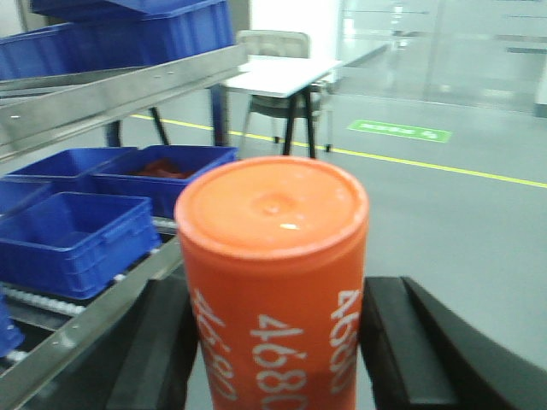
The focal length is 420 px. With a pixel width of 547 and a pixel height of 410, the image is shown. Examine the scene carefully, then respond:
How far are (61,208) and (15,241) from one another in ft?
0.457

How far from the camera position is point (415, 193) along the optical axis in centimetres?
243.4

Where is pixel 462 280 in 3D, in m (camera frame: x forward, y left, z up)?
(1.736, -0.774, -0.364)

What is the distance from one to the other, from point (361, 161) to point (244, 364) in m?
2.840

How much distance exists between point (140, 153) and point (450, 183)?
1.841 m

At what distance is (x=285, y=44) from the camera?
230.7cm

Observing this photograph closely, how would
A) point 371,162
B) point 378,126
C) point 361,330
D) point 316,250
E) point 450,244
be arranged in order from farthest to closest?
point 378,126
point 371,162
point 450,244
point 361,330
point 316,250

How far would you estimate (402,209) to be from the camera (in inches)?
89.33

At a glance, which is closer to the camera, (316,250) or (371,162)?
(316,250)

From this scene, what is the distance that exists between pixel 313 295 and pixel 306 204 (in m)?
0.020

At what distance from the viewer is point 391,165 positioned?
9.191ft

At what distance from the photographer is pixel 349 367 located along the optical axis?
0.106 metres

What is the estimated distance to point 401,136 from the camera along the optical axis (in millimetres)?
3293

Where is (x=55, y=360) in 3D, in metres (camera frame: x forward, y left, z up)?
(0.923, 0.469, -0.367)

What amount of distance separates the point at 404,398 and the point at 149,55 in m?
1.355

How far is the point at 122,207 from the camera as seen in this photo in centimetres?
105.5

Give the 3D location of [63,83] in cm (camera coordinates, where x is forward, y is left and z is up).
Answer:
(128.9, 63.2, 32.8)

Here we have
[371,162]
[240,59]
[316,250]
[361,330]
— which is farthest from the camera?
[371,162]

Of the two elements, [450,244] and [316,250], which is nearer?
[316,250]

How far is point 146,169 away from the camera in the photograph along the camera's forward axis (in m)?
1.522

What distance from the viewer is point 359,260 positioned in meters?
0.093

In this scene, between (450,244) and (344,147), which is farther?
(344,147)

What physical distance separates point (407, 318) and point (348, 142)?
3189 millimetres
